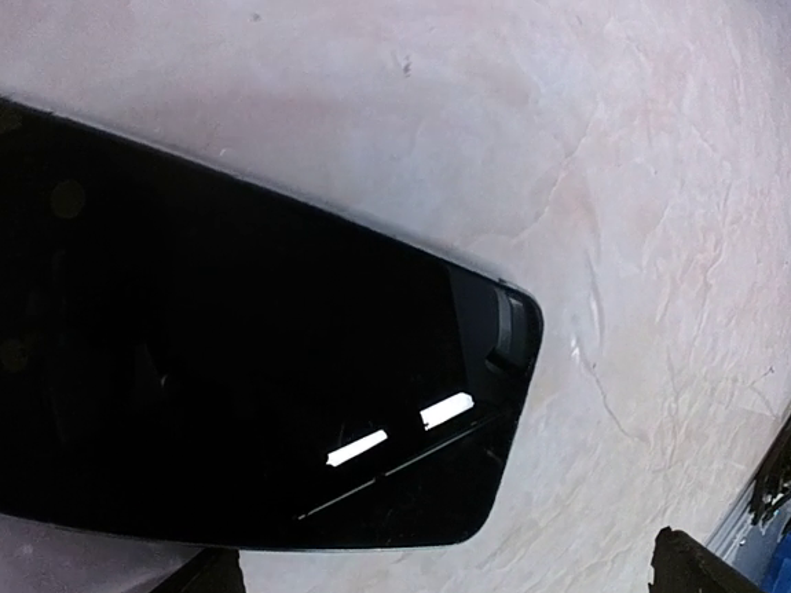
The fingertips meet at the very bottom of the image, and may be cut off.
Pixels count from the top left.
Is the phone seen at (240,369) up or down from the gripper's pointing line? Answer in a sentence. In the gripper's frame, the vertical direction toward the phone seen at (240,369) is up.
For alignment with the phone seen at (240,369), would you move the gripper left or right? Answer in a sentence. With the gripper as reference, the phone sits to the left.
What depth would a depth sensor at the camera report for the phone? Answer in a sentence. By my estimate, the phone is 0.084 m from the camera.
